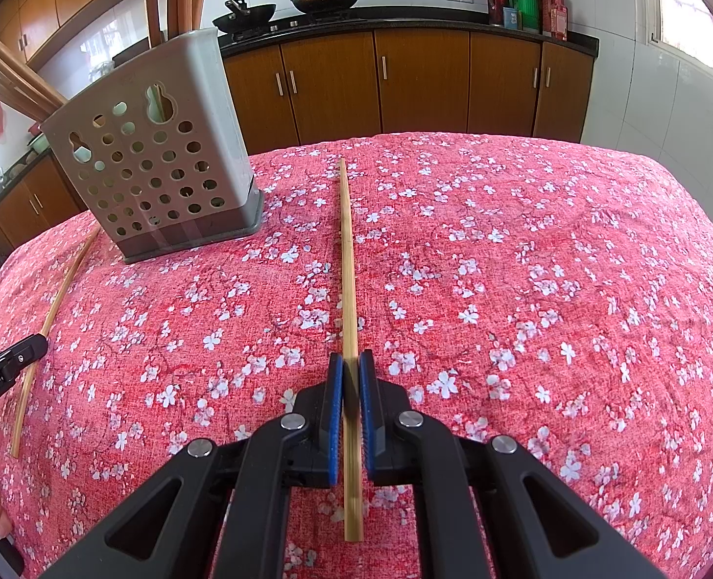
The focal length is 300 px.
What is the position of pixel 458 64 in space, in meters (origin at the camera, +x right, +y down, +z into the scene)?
(0.448, -0.975, 0.989)

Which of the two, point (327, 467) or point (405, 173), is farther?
point (405, 173)

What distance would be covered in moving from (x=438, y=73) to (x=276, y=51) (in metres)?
0.688

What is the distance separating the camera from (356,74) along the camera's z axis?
1033 millimetres

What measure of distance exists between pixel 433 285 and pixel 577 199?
17.8 centimetres

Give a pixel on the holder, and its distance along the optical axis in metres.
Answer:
[155, 164], 0.147 metres

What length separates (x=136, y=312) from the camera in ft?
0.531

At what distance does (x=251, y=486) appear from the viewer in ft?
0.166

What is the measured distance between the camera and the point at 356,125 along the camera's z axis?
122.1cm

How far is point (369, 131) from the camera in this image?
1.252 metres

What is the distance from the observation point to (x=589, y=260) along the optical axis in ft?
0.520

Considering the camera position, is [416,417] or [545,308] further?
[545,308]

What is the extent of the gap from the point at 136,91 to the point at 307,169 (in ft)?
0.546

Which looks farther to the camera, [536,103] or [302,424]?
[536,103]

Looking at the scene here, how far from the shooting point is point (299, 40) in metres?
0.891

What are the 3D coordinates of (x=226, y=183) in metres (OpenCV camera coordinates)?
(-0.083, -0.068, 0.173)

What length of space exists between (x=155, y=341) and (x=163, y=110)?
13.4 cm

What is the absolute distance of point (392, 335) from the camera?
0.140 meters
